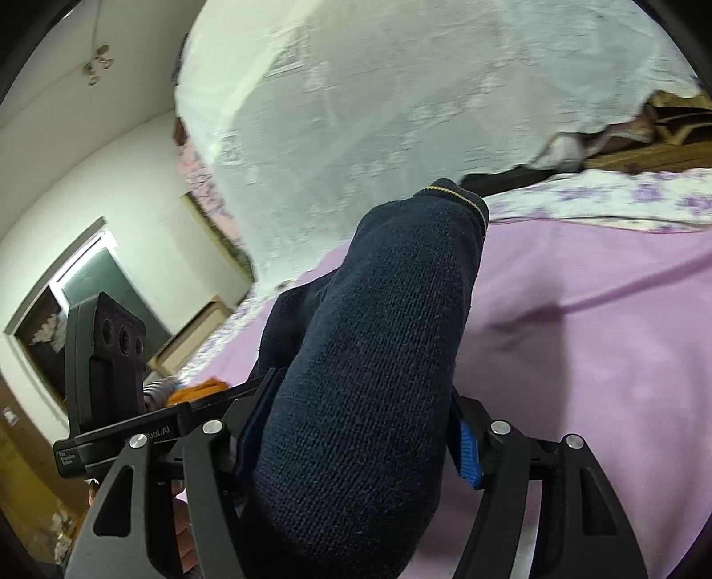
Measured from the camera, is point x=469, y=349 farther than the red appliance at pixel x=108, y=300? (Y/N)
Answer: not visible
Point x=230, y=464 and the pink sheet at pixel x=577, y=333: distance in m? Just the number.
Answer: 0.238
